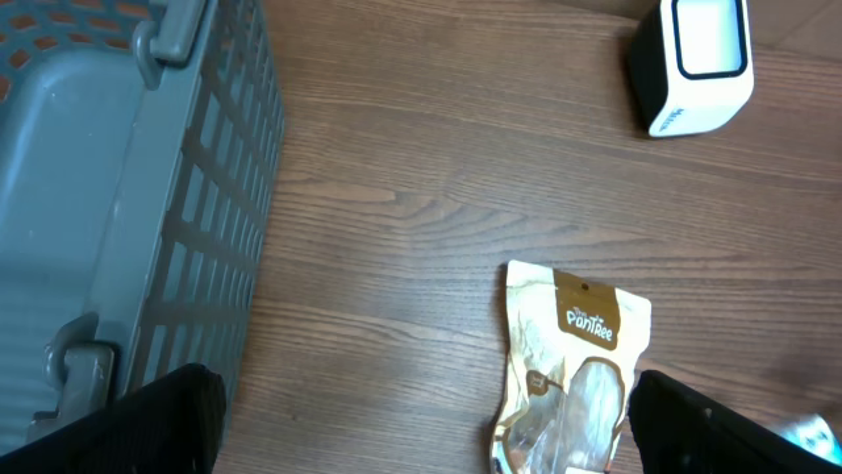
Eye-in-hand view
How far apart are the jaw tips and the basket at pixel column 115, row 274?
11.5 cm.
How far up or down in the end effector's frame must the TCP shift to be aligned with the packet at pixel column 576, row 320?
15.5 cm down.
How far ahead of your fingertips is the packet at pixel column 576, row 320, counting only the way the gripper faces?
23.0 cm.
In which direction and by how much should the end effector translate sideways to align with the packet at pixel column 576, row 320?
13.3 cm to the right.
